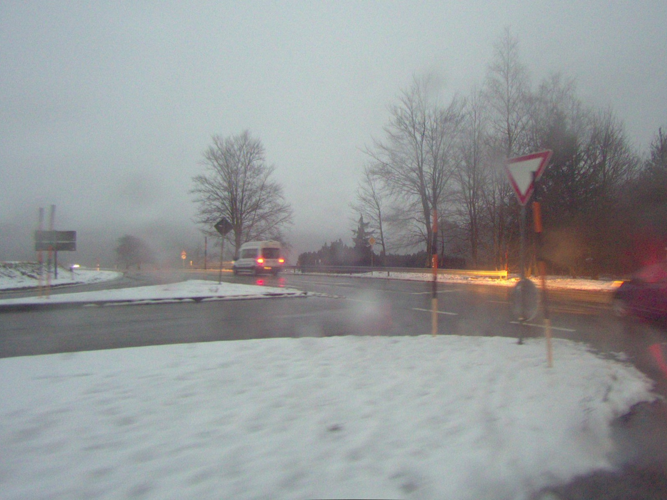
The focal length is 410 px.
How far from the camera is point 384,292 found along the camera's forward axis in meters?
14.9

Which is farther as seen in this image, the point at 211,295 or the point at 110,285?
the point at 110,285

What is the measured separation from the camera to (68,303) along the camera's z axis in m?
10.5

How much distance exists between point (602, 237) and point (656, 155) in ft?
30.2

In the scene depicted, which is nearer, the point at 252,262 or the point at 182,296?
the point at 182,296

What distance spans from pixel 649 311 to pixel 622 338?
199 centimetres

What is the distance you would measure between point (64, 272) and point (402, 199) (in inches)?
1016

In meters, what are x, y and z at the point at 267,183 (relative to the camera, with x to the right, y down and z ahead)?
(-7.44, -7.23, 47.10)

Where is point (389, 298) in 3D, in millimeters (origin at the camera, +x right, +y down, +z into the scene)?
(1838, 1507, 13188)

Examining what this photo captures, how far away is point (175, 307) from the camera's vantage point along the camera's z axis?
9.99 metres

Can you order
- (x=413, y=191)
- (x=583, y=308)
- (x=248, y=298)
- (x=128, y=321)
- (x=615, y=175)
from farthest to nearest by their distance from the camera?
(x=413, y=191), (x=615, y=175), (x=248, y=298), (x=583, y=308), (x=128, y=321)

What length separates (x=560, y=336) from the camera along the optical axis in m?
7.04

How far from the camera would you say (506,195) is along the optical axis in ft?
19.9

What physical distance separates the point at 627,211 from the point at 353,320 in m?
25.9

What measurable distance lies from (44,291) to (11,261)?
24.5 meters

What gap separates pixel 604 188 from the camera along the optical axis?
24.9 m

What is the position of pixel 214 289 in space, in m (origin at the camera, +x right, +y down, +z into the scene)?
(-3.69, 1.19, 13.04)

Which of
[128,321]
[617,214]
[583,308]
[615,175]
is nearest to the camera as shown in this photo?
[128,321]

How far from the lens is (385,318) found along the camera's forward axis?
9198mm

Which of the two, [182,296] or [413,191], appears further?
[413,191]

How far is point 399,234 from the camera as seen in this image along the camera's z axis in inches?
1472

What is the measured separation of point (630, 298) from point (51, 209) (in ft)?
46.9

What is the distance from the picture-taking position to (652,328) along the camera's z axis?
26.1 feet
